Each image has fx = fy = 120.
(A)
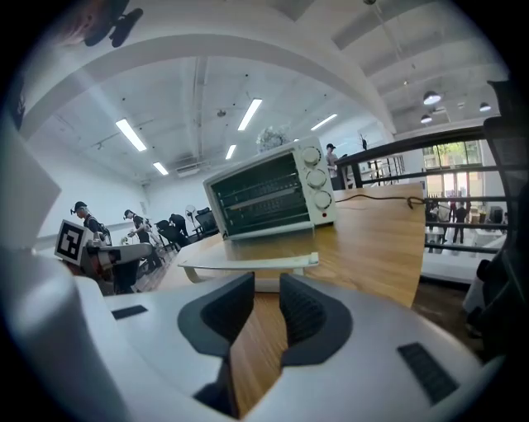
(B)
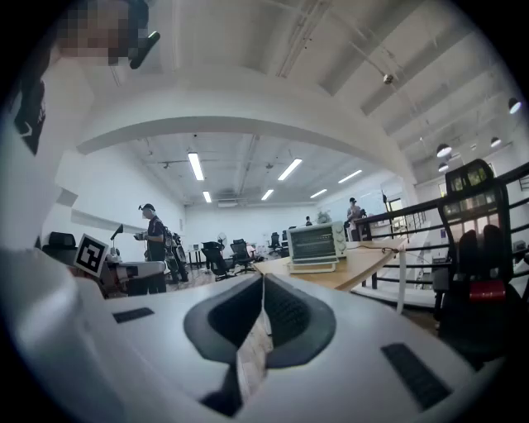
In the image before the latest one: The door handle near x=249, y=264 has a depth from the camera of 197 mm.
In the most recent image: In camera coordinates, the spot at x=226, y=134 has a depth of 2704 mm.
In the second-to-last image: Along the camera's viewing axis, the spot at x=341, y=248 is 240 mm out.
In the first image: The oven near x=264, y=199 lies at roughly 413 mm from the camera.
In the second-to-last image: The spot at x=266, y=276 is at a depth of 224 mm.
